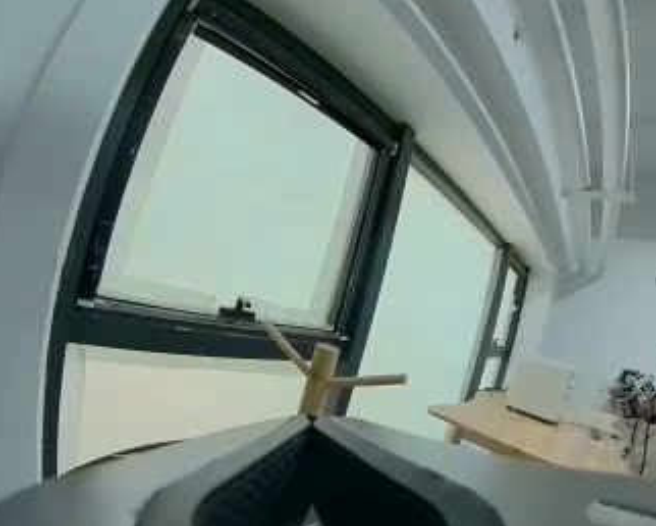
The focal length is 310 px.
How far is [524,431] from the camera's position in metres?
1.014

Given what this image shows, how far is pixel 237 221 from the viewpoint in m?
0.845

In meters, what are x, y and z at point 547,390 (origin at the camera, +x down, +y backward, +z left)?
(0.578, -1.193, -1.008)

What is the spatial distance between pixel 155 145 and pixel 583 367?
4513 mm

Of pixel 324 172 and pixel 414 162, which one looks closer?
pixel 324 172

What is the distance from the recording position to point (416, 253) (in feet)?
4.813

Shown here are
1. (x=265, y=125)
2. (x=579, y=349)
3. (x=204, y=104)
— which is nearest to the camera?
(x=204, y=104)

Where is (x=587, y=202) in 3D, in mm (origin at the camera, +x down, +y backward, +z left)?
(-400, -1702, -1728)

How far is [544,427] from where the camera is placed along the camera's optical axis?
1.092 metres

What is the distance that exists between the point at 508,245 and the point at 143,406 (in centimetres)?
264.0

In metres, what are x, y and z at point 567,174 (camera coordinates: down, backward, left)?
(-0.497, -1.465, -1.347)

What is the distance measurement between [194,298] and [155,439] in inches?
16.67

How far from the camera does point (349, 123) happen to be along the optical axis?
0.993 metres

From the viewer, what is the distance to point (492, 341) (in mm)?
2565

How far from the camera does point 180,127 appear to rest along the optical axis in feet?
2.278

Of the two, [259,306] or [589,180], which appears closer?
[259,306]

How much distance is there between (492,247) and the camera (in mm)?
2270

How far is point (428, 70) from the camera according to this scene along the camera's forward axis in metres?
0.816

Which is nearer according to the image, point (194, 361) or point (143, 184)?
point (143, 184)

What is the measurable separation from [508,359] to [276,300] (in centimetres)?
302.7

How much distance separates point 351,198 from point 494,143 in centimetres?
66.3

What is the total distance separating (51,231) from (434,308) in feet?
5.624

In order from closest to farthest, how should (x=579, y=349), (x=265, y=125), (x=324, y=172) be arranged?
(x=265, y=125) → (x=324, y=172) → (x=579, y=349)
